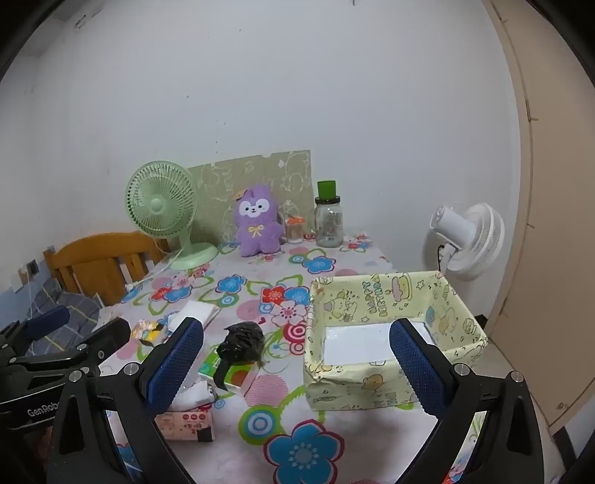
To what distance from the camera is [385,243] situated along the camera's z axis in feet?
2.715

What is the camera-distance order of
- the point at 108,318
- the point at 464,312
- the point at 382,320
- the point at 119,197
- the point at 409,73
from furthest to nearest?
1. the point at 119,197
2. the point at 409,73
3. the point at 108,318
4. the point at 382,320
5. the point at 464,312

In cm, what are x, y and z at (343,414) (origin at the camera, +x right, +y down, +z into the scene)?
(5.6, 18.8, 21.9)

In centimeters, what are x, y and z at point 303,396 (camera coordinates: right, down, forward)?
(1.0, 17.9, 25.2)

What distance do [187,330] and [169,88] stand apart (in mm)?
870

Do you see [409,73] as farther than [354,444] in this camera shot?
Yes

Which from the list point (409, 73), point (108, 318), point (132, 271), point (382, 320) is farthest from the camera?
point (132, 271)

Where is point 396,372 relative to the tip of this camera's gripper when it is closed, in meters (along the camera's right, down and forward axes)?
(0.090, 0.069, 0.045)

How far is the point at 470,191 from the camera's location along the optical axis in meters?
0.739

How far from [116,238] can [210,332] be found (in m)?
0.703

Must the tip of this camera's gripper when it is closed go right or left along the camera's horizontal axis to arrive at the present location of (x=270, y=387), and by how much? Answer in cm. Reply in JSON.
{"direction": "left", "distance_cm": 3.5}

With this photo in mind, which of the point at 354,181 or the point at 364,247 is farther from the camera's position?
the point at 354,181

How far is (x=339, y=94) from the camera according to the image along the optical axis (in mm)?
607

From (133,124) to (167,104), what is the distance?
161 millimetres

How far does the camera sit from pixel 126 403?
0.044 metres

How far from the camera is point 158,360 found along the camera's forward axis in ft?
0.217

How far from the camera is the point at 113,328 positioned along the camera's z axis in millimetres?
128

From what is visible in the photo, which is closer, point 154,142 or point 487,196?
point 154,142

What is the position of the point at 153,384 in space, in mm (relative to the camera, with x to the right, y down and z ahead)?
(-47, 42, 55)

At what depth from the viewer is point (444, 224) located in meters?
0.625

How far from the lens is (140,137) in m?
0.617

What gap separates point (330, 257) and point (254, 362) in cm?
37.8

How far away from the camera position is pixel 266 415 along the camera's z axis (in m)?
0.229

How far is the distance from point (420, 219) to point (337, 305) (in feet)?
2.173

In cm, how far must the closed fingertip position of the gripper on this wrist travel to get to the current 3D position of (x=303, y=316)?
28.3

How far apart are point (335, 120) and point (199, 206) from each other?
0.547m

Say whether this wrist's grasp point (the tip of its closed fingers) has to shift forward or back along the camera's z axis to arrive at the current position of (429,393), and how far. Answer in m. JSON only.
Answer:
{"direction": "back", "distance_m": 0.069}
